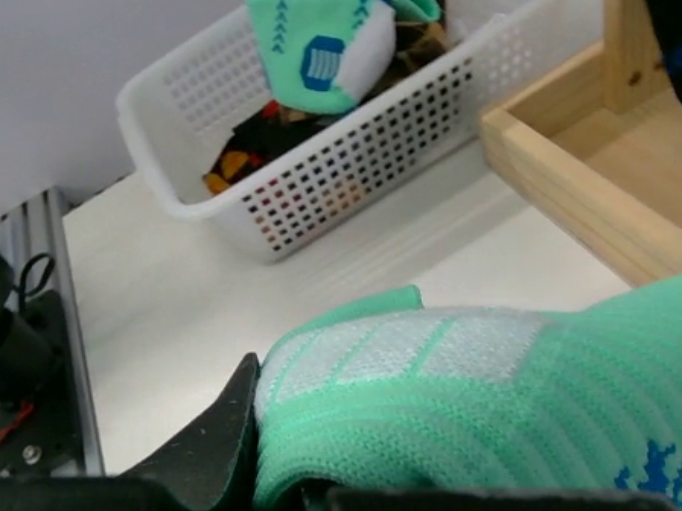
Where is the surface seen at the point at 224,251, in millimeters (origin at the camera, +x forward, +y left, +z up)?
(514, 102, 3)

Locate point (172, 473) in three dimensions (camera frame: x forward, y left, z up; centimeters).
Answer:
(7.3, 2.2, -2.8)

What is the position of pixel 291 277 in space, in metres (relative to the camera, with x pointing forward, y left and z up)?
(0.465, 0.039, -0.017)

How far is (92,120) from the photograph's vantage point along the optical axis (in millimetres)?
688

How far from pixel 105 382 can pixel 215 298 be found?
0.361 ft

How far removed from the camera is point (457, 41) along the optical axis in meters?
0.56

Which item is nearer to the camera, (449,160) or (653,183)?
(653,183)

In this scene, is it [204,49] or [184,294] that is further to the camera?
[204,49]

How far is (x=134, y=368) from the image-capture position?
45.6 cm

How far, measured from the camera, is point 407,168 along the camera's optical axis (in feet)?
1.54

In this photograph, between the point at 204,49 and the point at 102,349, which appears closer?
the point at 102,349

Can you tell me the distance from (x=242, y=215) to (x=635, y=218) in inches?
9.35

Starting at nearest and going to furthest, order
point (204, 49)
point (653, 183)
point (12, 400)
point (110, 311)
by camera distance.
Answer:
point (653, 183) → point (12, 400) → point (110, 311) → point (204, 49)

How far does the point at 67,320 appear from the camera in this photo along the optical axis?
20.36 inches

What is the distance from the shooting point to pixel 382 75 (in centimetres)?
46.5

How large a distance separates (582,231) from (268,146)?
0.27 meters

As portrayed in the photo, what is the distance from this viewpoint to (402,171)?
0.47 meters

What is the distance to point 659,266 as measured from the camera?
0.33 m

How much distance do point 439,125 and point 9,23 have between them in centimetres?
46.2

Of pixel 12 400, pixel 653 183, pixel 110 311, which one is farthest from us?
pixel 110 311

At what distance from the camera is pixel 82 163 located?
71.1 centimetres

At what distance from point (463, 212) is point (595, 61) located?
0.14 metres

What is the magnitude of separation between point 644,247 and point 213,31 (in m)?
0.42
